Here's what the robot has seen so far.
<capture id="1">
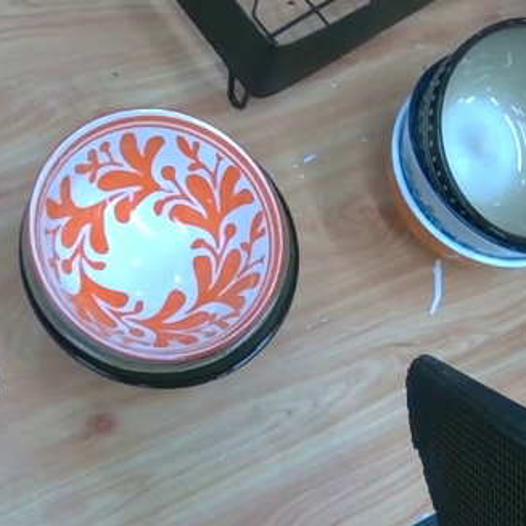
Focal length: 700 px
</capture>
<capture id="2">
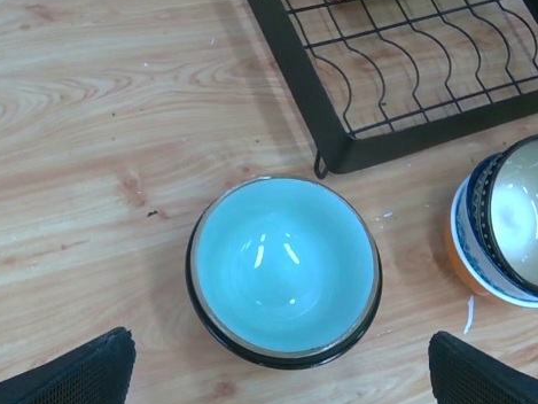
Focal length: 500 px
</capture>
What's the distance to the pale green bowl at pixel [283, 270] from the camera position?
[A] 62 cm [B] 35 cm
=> [B]
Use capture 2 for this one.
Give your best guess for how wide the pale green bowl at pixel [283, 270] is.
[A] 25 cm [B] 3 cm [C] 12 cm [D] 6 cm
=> [C]
